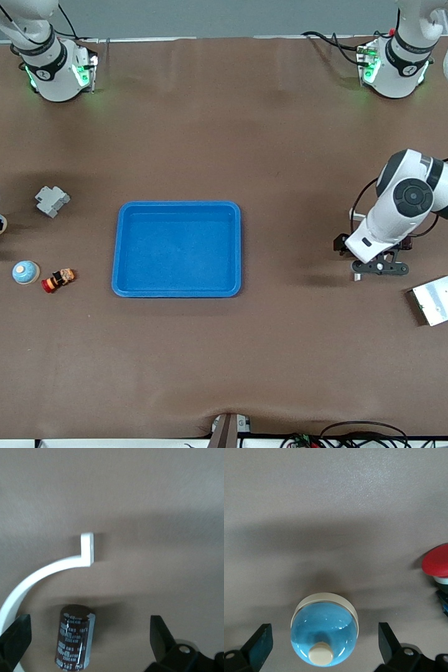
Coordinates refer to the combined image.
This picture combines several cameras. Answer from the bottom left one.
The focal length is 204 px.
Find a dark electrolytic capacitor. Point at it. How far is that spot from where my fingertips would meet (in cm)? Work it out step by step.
Where the fingertips would meet: at (90, 626), depth ≈ 16.4 cm
Dark electrolytic capacitor: at (74, 636), depth ≈ 16.2 cm
Forward = object depth − fingertip depth = 16.2 − 16.4 = -0.2 cm
Right of the fingertips ≈ -1.2 cm
Down from the fingertips ≈ 0.7 cm
Total distance = √(forward² + right² + down²) = √((-0.2)² + (-1.2)² + 0.7²) = 1.4 cm
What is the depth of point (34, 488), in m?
0.17
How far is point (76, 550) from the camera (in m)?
0.18
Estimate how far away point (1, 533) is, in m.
0.18
